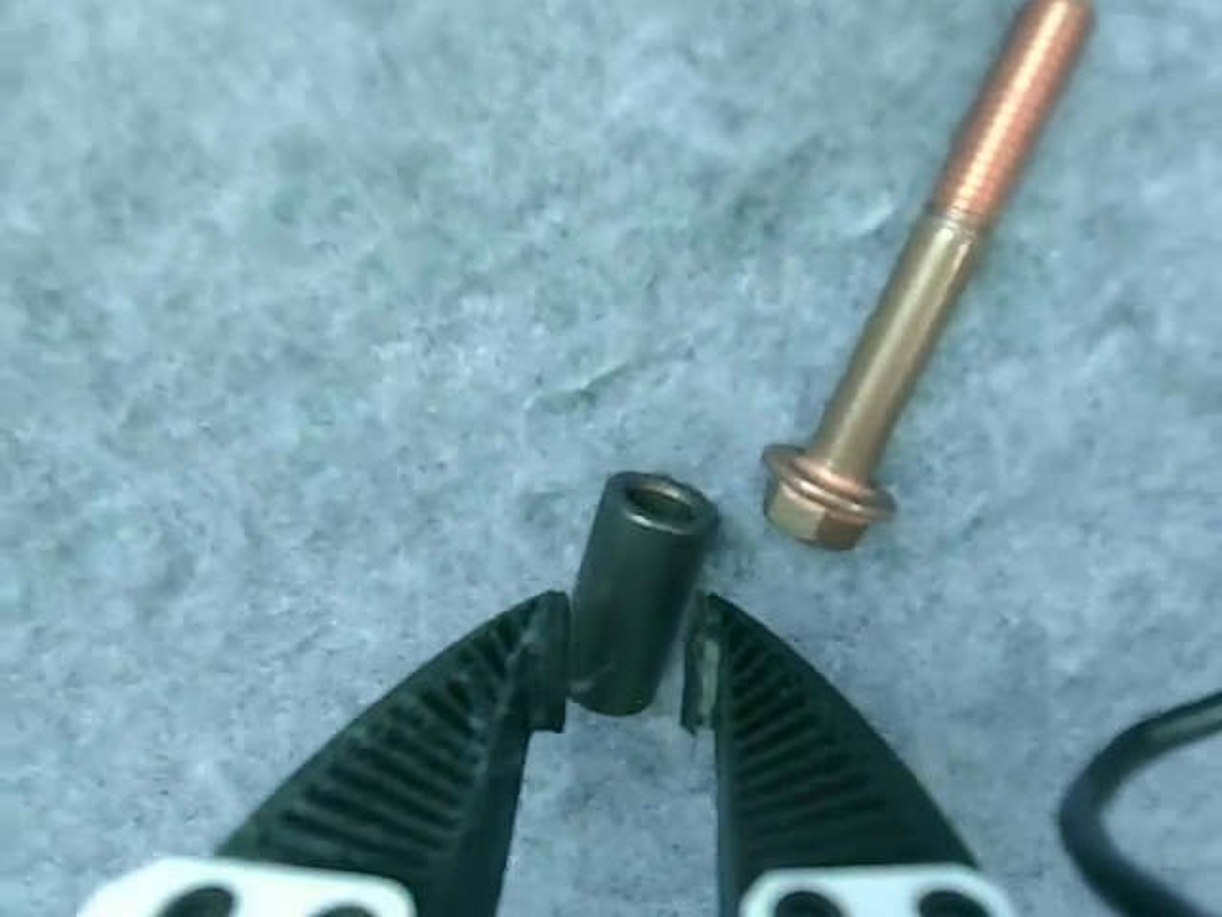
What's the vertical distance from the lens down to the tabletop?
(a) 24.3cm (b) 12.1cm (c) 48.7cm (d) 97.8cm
(b) 12.1cm
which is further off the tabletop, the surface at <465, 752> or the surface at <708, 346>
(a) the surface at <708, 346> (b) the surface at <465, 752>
(b) the surface at <465, 752>
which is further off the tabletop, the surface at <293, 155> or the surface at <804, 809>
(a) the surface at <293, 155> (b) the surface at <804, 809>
(b) the surface at <804, 809>
